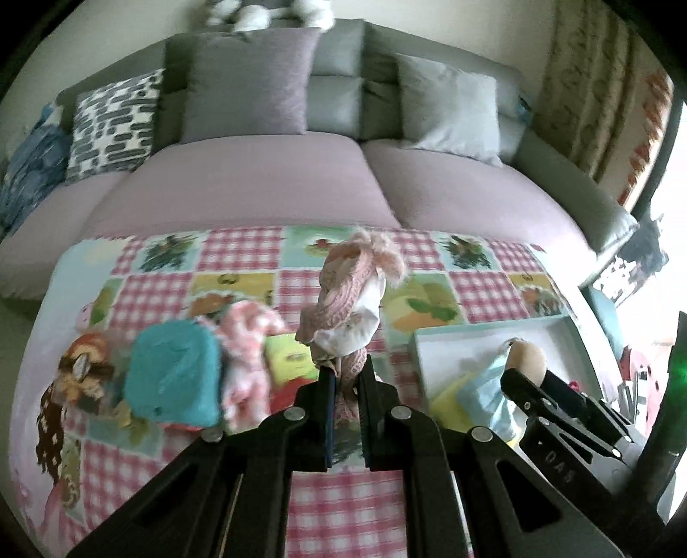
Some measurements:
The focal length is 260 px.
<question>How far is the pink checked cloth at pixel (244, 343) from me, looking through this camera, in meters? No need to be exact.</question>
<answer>0.21 m</answer>
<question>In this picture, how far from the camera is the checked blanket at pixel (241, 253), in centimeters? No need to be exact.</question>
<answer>36 cm</answer>
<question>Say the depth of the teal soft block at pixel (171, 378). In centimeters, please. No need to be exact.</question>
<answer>16 cm</answer>
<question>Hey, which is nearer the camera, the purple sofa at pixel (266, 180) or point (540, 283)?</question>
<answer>point (540, 283)</answer>
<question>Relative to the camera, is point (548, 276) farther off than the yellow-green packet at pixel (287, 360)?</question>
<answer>yes</answer>
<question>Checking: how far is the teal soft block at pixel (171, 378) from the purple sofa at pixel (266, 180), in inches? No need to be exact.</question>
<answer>18 in</answer>
